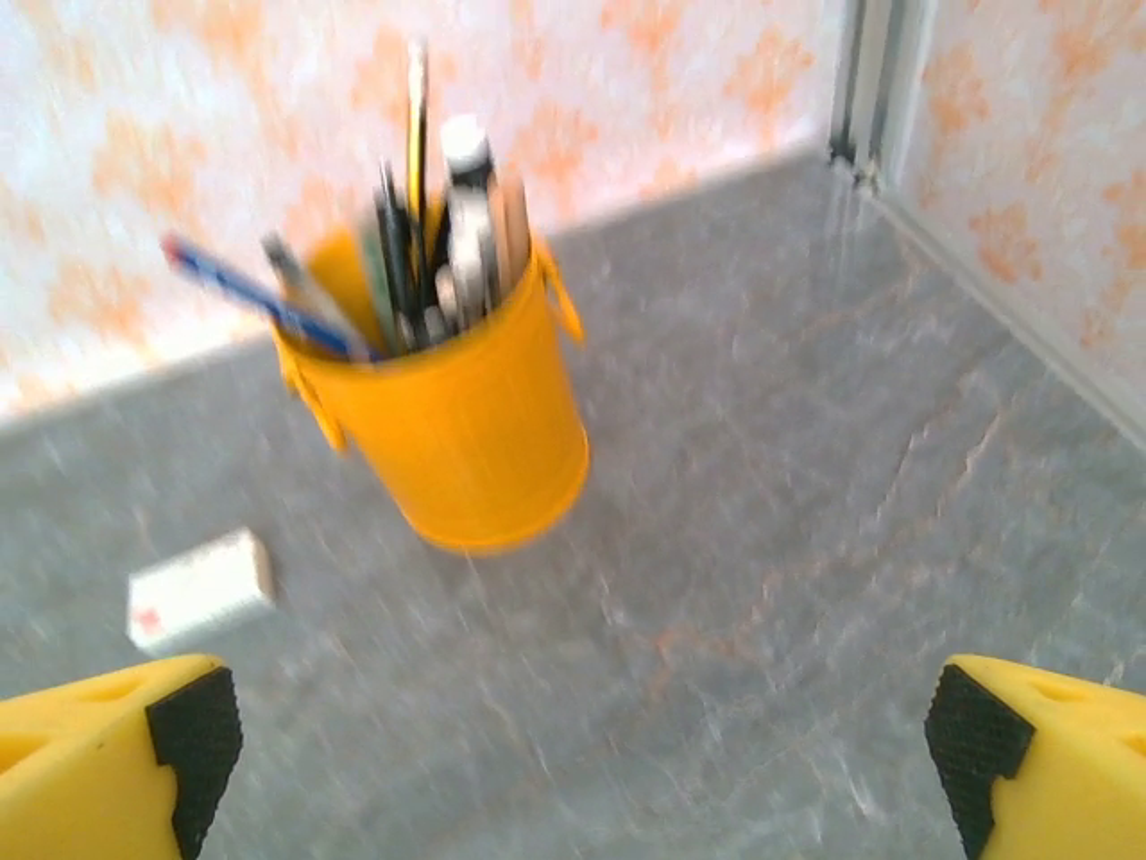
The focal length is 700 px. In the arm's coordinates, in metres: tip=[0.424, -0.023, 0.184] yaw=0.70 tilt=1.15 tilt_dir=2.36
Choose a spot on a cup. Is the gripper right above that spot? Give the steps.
Cup: at (448, 430)
Going straight down, the gripper lands: below the image
Offset right in the image ≈ -0.062 m
Offset up in the image ≈ 0.119 m
Image right, in the arm's axes = (cos(yaw), sin(yaw)) = (cos(0.70), sin(0.70)) = (0.765, 0.644)
Image up, in the arm's axes = (-sin(yaw), cos(yaw)) = (-0.644, 0.765)
Move = offset right * image right + offset up * image up = -0.062 * (0.765, 0.644) + 0.119 * (-0.644, 0.765) = (-0.124, 0.051) m
New position = tip + move = (0.424, -0.023) + (-0.124, 0.051) = (0.300, 0.028) m
Length of the move = sqrt((-0.124)^2 + 0.051^2) = 0.134 m
Lined up (within 0.02 m)? 0.134 >= 0.02, so no
